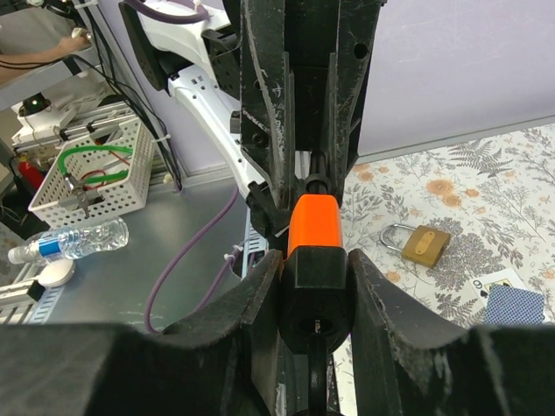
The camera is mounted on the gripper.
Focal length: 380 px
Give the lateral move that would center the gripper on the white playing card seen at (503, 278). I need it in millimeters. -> 251 mm to the right
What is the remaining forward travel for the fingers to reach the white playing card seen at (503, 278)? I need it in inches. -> 6.9 in
